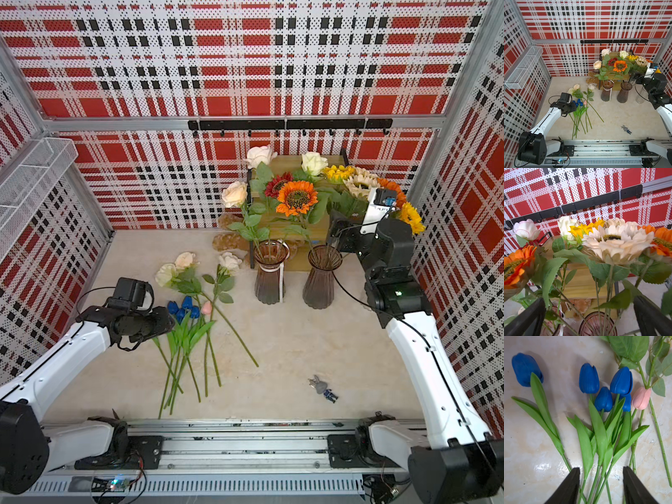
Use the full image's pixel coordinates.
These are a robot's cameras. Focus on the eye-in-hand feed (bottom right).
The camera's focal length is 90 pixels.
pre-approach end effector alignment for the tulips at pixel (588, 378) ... Left 1.9 cm, up 7.4 cm.
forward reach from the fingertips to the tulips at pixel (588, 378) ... 9.9 cm.
